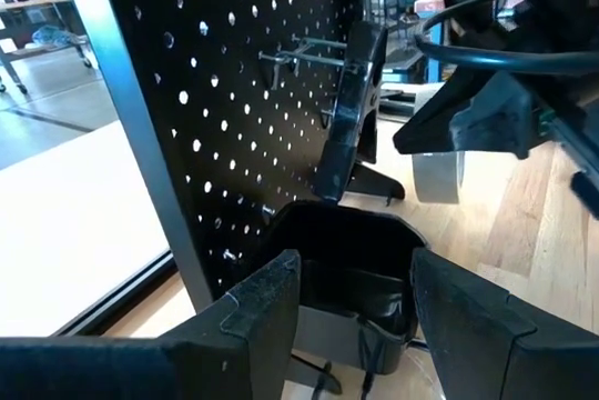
forward distance from fingertips along the gripper's axis to the black open bin at pixel [348, 256] = 15.6 cm
